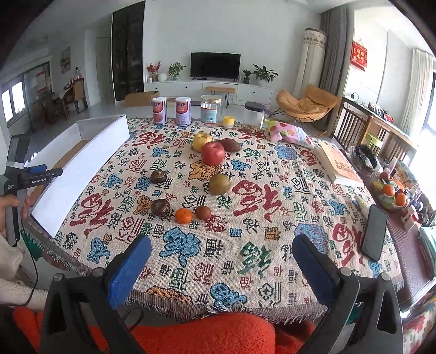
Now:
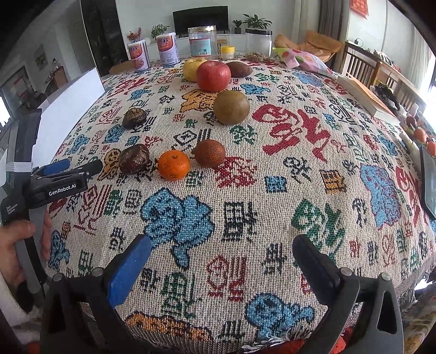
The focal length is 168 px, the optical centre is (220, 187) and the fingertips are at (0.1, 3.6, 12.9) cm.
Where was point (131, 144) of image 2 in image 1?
[156, 195]
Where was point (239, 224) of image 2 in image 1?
[213, 249]
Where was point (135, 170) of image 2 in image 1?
[162, 214]
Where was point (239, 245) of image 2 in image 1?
[211, 259]
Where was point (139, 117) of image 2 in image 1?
[162, 178]
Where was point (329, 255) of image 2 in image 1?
[258, 271]
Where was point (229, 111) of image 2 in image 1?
[217, 188]
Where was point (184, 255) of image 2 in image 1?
[184, 260]
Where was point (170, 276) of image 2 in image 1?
[176, 269]
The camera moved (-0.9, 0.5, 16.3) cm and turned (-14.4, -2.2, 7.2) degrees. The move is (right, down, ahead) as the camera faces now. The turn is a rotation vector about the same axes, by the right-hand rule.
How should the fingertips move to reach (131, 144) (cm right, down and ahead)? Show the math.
Same point in image 1: (156, 195)
Lens distortion: too large to triangulate
Estimated depth ≈ 21.2 cm
Right of the camera ≈ -12.8 cm
Down from the camera ≈ -6.2 cm
From the fingertips = (right, down, depth) − fingertips = (-12.8, -6.2, 21.2) − (0.1, 3.6, 12.9) = (-12.9, -9.8, 8.3) cm
Between the fingers? no
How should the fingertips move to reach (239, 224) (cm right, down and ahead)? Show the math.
Same point in image 1: (213, 249)
Lens distortion: too large to triangulate
Estimated depth ≈ 14.5 cm
Right of the camera = (x − centre x) × depth ÷ focal length = (239 − 220) × 14.5 ÷ 168 = 1.6 cm
Down from the camera = (y − centre y) × depth ÷ focal length = (224 − 187) × 14.5 ÷ 168 = 3.2 cm
From the fingertips = (right, down, depth) − fingertips = (1.6, 3.2, 14.5) − (0.1, 3.6, 12.9) = (1.5, -0.4, 1.6) cm
Between the fingers? no
